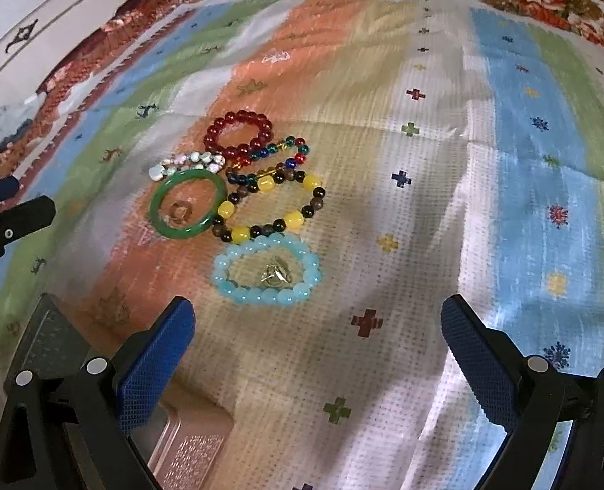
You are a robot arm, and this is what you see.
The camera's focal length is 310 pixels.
[request] From this vantage point, how far off is the spot at pixel [348, 414] in millimeters? Leave out the unit.
[reply] 155
[request] From this vantage point, how far off is the spot at pixel [274, 154] in millimeters? Leave out the unit.
[reply] 271
[request] From this vantage point, how far off is the spot at pixel [356, 56] in millimeters? Leave out the unit.
[reply] 330
